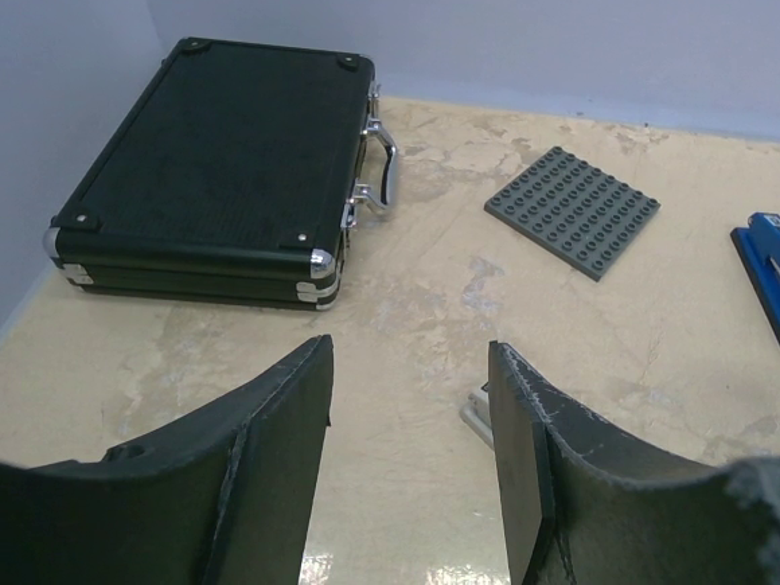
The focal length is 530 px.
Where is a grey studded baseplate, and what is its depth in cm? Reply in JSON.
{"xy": [562, 202], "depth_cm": 50.7}
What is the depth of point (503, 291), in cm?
44.4
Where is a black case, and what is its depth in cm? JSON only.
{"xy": [222, 195], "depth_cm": 40.1}
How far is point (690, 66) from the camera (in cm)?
58.9
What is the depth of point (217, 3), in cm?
57.8
